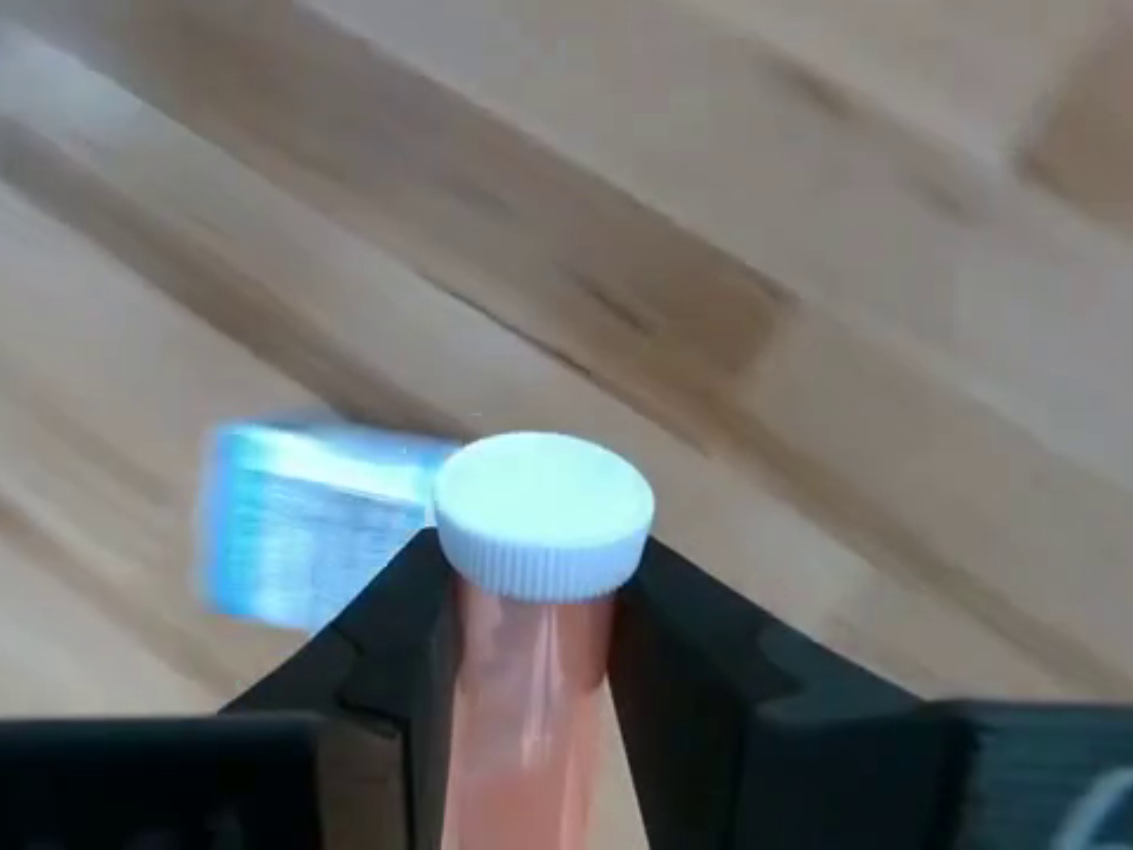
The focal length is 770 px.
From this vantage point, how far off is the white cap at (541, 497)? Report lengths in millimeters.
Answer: Depth: 89 mm.
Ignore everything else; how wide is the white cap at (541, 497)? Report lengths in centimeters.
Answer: About 2.4 cm across.
